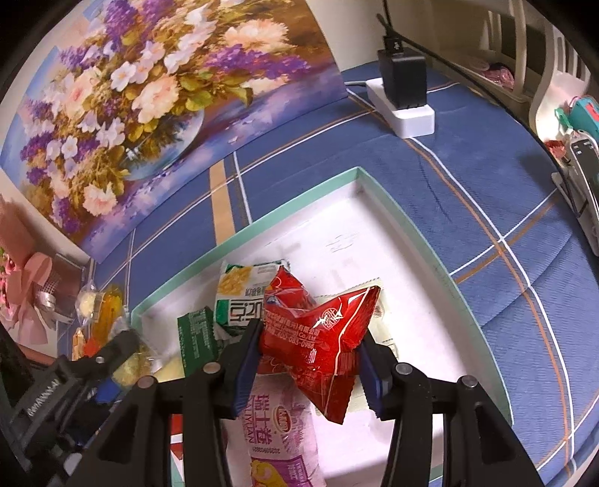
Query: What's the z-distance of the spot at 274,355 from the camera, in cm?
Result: 9.8 cm
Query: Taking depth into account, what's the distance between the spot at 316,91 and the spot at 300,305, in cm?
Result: 30.6 cm
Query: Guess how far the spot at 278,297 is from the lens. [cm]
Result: 12.0 cm
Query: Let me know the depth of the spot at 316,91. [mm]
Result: 262 mm
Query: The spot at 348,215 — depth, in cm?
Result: 19.6 cm
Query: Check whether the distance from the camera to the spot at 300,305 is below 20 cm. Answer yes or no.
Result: yes
